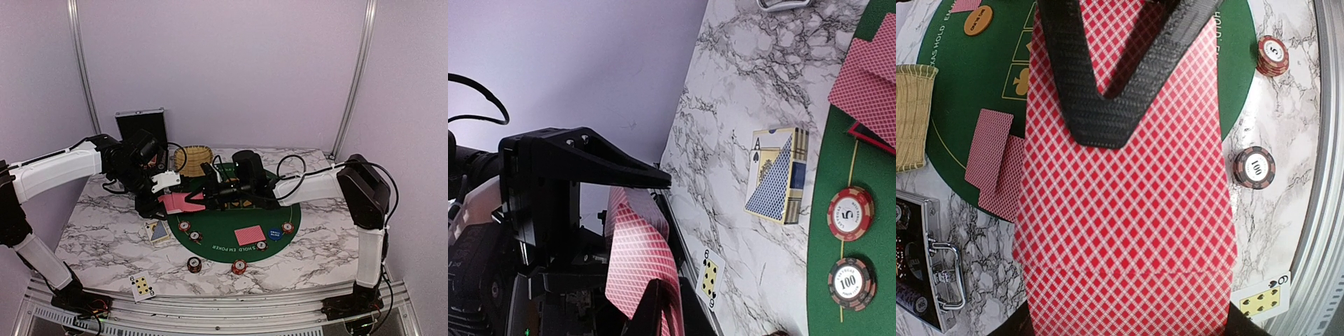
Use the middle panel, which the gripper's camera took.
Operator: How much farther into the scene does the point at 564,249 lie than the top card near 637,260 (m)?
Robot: 0.064 meters
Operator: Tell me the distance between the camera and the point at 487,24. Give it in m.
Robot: 0.364 meters
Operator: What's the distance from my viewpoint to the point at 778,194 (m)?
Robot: 0.216 meters
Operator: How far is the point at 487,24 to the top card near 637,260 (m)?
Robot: 0.588 meters
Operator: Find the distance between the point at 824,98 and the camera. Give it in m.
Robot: 0.192 meters
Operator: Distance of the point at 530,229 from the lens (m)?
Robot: 0.128 meters
